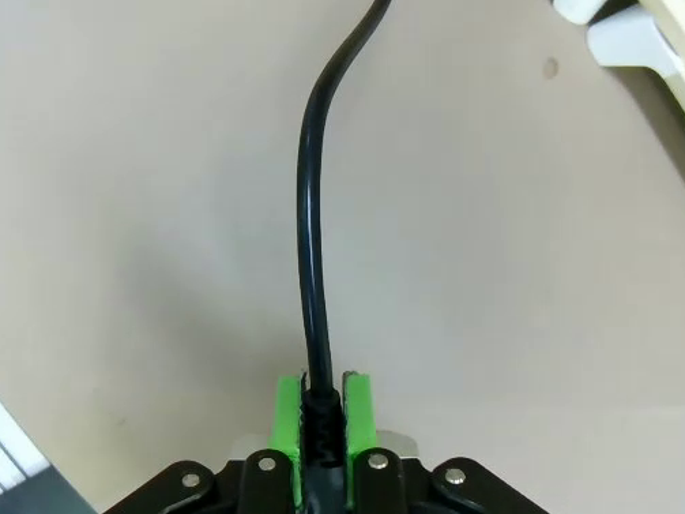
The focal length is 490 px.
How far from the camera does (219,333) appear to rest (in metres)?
0.221

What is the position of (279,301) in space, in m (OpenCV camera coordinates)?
(-0.029, 0.021, 0.228)

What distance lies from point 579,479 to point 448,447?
100mm

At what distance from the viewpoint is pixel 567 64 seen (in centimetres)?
27.4

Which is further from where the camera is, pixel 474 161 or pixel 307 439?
pixel 474 161

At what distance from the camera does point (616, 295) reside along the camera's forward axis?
0.270 meters

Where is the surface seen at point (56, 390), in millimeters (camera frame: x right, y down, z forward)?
(-136, 63, 202)

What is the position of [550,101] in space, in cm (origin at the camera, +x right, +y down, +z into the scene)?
(12.6, -9.3, 26.9)

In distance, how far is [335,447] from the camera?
0.418 feet

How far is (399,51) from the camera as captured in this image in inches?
9.85

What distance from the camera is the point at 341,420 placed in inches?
5.17

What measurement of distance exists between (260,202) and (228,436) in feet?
0.370

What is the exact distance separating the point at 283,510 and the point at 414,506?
1.16 inches

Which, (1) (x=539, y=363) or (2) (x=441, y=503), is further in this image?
(1) (x=539, y=363)

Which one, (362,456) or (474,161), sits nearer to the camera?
(362,456)

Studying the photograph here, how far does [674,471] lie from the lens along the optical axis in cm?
27.8

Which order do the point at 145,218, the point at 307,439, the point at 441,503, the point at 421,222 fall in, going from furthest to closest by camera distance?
the point at 421,222 → the point at 145,218 → the point at 307,439 → the point at 441,503

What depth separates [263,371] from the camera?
224mm

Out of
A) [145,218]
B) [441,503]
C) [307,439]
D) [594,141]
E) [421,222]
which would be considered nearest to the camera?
[441,503]

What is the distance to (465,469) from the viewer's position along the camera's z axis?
0.099m

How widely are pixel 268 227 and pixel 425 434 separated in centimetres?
13.1

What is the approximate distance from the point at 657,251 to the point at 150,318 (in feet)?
1.004

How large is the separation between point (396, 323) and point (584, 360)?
0.400 feet
